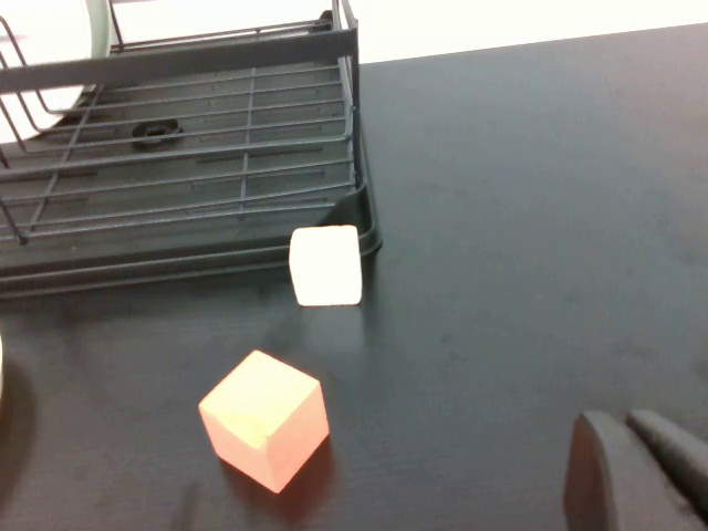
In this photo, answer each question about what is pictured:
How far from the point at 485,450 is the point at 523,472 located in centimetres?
1.8

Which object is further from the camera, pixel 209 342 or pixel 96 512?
pixel 209 342

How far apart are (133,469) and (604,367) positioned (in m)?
0.222

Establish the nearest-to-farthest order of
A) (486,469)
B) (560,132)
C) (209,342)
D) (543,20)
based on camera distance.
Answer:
(486,469) → (209,342) → (560,132) → (543,20)

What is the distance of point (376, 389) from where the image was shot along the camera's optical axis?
0.323 meters

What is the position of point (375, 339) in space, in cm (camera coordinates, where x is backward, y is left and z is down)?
(-34.7, -1.2, 3.1)

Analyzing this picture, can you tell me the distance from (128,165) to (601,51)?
403mm

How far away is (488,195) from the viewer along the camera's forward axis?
1.427 feet

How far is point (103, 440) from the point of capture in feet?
1.030

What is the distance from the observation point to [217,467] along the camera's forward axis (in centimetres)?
29.8

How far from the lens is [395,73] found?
0.586m

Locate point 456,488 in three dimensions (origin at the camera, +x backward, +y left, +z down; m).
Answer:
(-0.281, -0.043, 0.087)

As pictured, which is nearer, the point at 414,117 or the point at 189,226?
the point at 189,226

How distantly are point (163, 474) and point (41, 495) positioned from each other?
53 millimetres

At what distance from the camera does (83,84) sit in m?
0.329

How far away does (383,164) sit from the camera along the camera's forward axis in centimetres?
47.7

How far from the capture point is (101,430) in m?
0.318

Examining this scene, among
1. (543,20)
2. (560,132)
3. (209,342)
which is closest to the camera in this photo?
(209,342)

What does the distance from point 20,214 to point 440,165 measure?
0.277m

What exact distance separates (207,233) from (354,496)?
18.6 centimetres

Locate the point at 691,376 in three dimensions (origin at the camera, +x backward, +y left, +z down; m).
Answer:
(-0.313, -0.157, 0.045)

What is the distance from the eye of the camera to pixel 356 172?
40.2cm

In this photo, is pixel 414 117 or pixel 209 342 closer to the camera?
pixel 209 342
